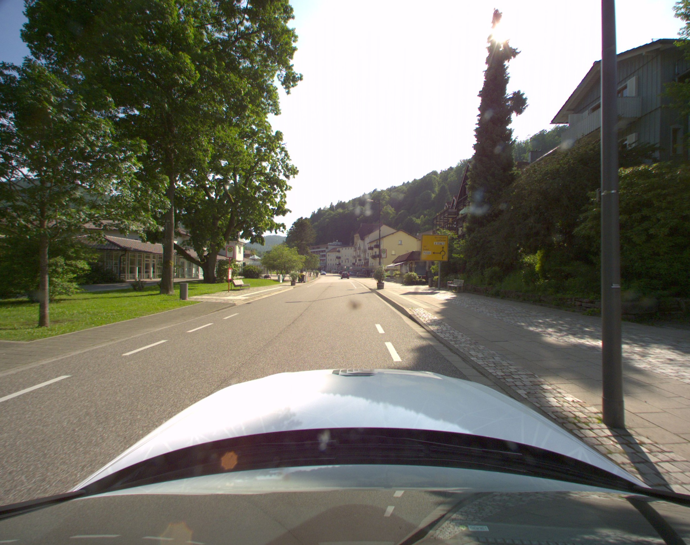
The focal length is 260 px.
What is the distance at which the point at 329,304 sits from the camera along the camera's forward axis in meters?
12.3

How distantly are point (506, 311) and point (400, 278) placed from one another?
80.3 feet

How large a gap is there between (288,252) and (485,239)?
3135cm

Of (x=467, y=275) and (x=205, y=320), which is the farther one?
(x=467, y=275)

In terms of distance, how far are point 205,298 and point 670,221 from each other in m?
17.6

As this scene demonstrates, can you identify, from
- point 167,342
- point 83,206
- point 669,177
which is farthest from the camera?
point 83,206

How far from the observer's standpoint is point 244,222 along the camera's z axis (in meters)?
32.1

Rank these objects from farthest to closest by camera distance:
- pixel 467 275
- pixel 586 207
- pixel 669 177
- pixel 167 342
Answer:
pixel 467 275 → pixel 586 207 → pixel 669 177 → pixel 167 342

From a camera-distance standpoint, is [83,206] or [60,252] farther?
[60,252]

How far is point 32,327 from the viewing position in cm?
699

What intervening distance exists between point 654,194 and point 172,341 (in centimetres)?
1372

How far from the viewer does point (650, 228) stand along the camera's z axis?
733cm

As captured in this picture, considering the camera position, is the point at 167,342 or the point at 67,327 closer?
the point at 167,342

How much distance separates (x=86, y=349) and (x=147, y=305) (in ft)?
19.0

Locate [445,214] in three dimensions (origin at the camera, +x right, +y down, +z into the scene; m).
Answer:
(17.60, -10.18, 47.40)

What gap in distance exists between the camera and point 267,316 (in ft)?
30.7

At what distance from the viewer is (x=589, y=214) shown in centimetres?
894

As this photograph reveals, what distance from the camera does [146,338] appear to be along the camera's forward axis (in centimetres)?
618

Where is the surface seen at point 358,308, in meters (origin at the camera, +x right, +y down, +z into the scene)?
(0.38, 1.55, 10.82)

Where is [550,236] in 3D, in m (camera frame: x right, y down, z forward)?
(10.30, -1.72, 13.23)

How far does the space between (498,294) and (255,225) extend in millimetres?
26403

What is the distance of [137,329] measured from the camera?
280 inches

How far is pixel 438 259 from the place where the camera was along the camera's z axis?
64.4ft
